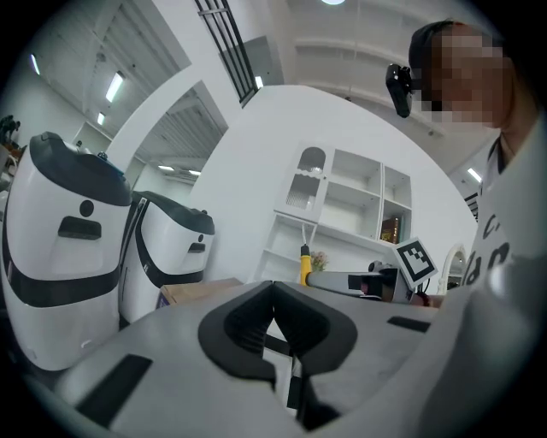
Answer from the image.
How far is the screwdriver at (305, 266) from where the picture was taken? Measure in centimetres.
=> roughly 19.5 cm
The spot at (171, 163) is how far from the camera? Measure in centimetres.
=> roughly 385.8 cm
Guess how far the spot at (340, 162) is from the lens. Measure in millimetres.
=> roughly 1020 mm
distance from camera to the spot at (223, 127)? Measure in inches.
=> roughly 64.1 in
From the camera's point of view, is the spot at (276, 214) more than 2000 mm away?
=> no
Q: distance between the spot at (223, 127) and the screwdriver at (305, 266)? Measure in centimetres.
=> roughly 219.1 cm
